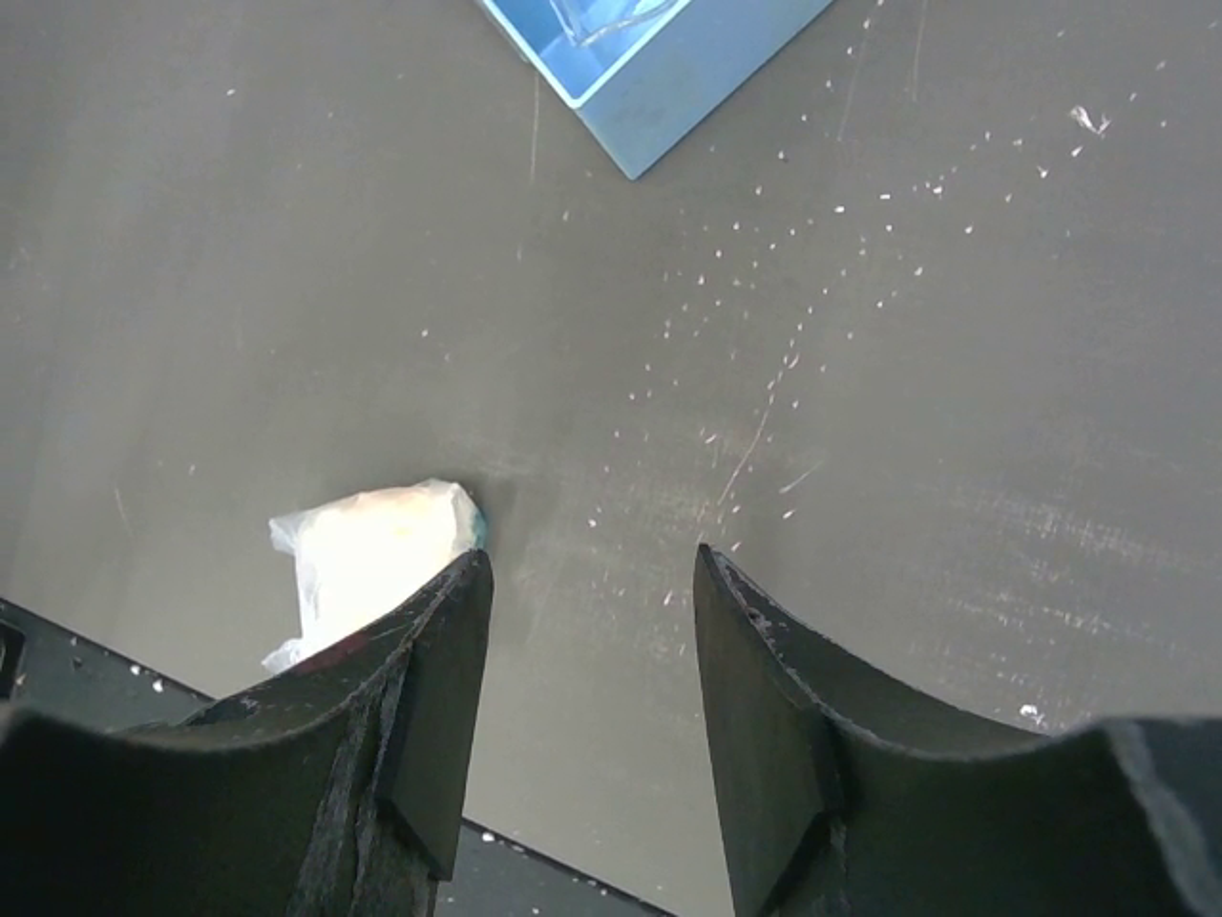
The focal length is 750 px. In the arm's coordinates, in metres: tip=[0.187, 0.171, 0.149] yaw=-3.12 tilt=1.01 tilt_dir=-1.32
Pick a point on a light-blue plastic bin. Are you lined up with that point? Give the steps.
Light-blue plastic bin: at (642, 85)
Where the gripper would land, going straight down: (721, 552)
Gap right in the image ≈ -0.013 m
Gap up in the image ≈ 0.150 m
Image right, in the arm's axes = (cos(yaw), sin(yaw)) = (cos(-3.12), sin(-3.12)) = (-1.000, -0.022)
Image up, in the arm's axes = (-sin(yaw), cos(yaw)) = (0.022, -1.000)
Move = gap right * image right + gap up * image up = -0.013 * (-1.000, -0.022) + 0.150 * (0.022, -1.000) = (0.016, -0.150) m
Target = tip + move = (0.187, 0.171) + (0.016, -0.150) = (0.203, 0.021) m
Length of the move = sqrt(0.016^2 + (-0.150)^2) = 0.151 m
Lined up (within 0.02 m)? 0.151 >= 0.02, so no
